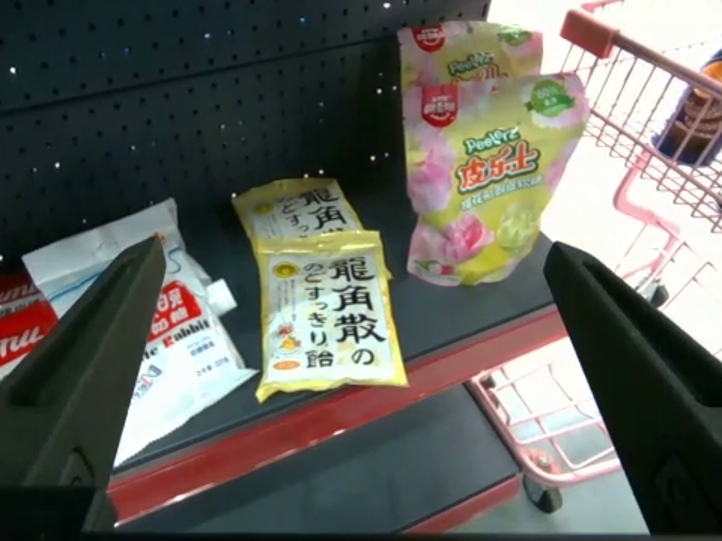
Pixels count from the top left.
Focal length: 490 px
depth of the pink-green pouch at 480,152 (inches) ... 18
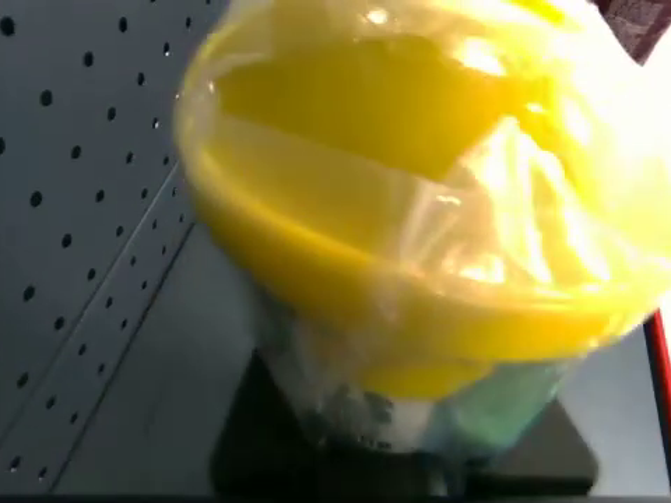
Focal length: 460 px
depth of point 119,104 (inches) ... 8
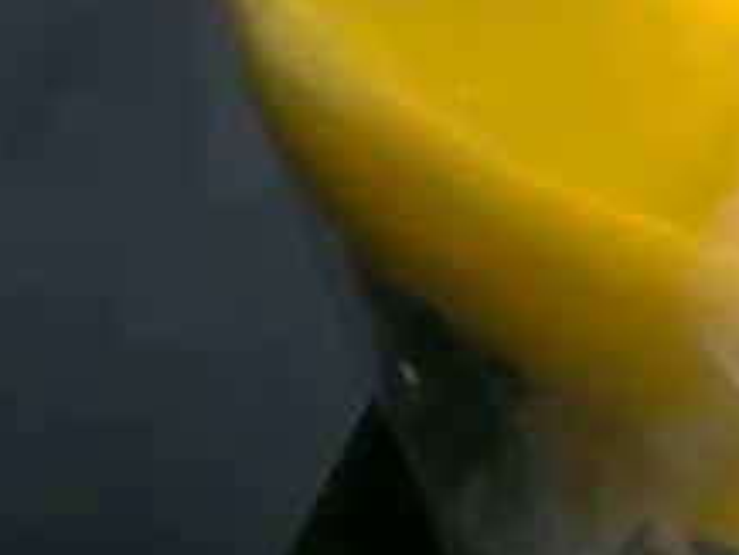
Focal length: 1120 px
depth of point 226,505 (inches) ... 10
